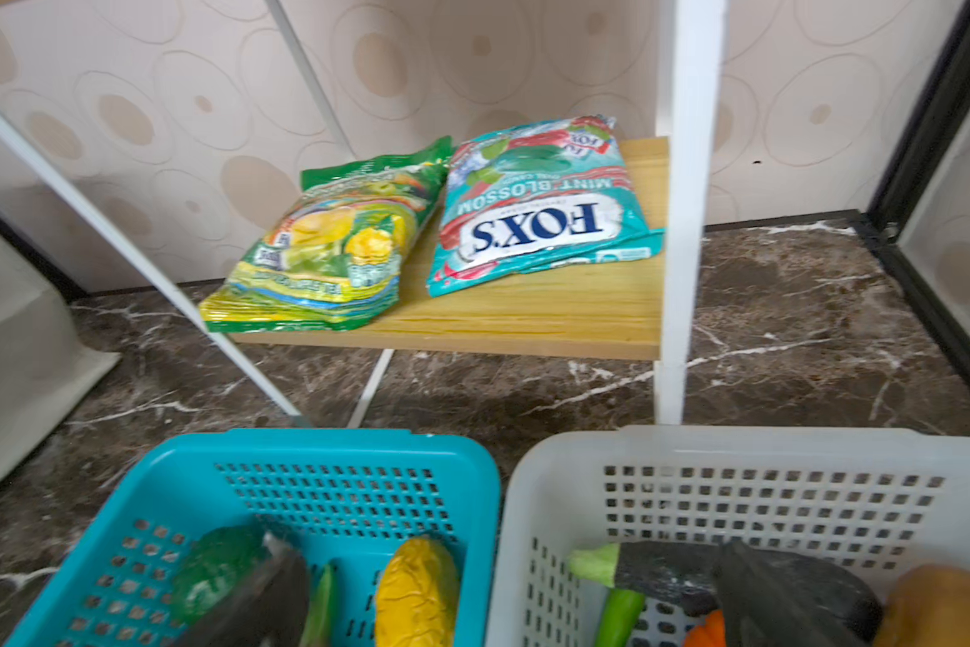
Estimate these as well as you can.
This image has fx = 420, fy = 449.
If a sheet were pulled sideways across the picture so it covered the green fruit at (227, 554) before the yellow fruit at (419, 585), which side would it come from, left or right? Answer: left
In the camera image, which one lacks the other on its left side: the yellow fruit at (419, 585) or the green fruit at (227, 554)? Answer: the green fruit
